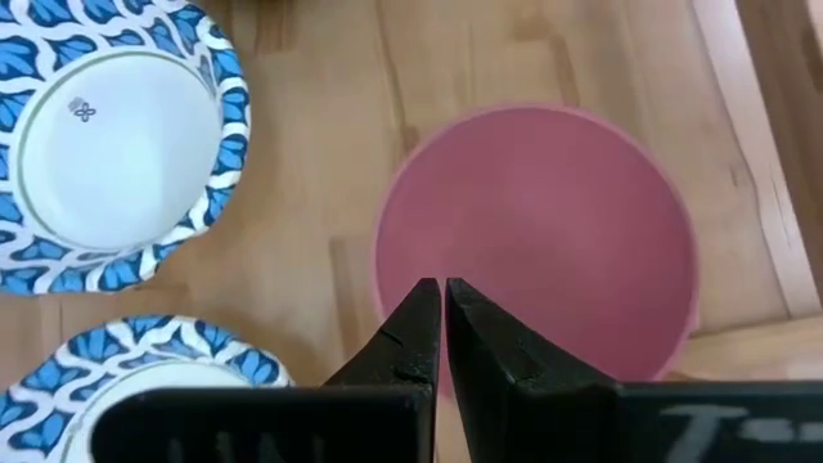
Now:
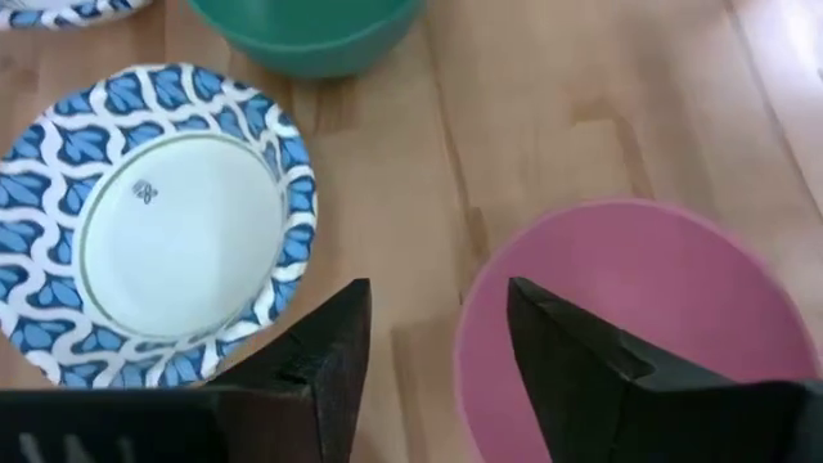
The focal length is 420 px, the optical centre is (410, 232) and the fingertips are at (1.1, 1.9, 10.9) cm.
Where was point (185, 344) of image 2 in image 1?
[126, 252]
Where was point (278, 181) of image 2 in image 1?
[215, 97]
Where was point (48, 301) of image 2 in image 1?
out of view
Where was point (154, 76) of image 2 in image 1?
out of view
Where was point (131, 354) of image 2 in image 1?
[74, 262]
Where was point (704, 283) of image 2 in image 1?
[609, 189]
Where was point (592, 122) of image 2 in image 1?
[528, 42]
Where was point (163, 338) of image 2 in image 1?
[106, 250]
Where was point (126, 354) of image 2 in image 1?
[68, 262]
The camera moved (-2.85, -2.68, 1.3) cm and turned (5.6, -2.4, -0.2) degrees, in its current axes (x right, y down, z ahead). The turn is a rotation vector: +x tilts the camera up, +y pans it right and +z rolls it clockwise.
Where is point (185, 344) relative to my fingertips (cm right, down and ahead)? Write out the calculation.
Same point in image 1: (126, 252)
Lens distortion: small
Without the rotation = (126, 252) rotated by (-5.6, 2.4, 0.2) degrees = (148, 291)
Parallax in y = 291 - 344 = -53 px
Pixels from centre = 291 - 232 = 59 px
Depth = (focal length * move down - pixels from centre * move ahead) / parallax = (420 * (-2.68) - 59 * 1.3) / (-53) = (-1125.6 - 76.7) / (-53) = -1202.3 / (-53) = 22.7 cm
Right of the camera ~ -12.3 cm
Down from the camera ~ 6.1 cm
Offset = (right, down, depth) - fingertips = (-12.3, 6.1, 22.7) - (1.1, 1.9, 10.9) = (-13.4, 4.2, 11.8) cm
Would the fingertips close on that exact spot? no
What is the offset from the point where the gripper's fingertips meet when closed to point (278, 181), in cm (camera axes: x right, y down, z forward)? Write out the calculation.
Same point in image 1: (215, 97)
Lens distortion: small
Without the rotation = (215, 97) rotated by (-5.6, 2.4, 0.2) degrees = (241, 142)
Parallax in y = 142 - 181 = -39 px
Pixels from centre = 142 - 232 = -90 px
Depth = (focal length * move down - pixels from centre * move ahead) / parallax = (420 * (-2.68) - (-90) * 1.3) / (-39) = (-1125.6 - (-117)) / (-39) = -1008.6 / (-39) = 25.9 cm
Right of the camera = (x - centre x) * depth / focal length = (278 - 410) * 25.9 / 420 = -8.1 cm
Down from the camera = (y - centre y) * depth / focal length = (181 - 232) * 25.9 / 420 = -3.1 cm
Offset = (right, down, depth) - fingertips = (-8.1, -3.1, 25.9) - (1.1, 1.9, 10.9) = (-9.2, -5.0, 15.0) cm
Would the fingertips close on that exact spot? no
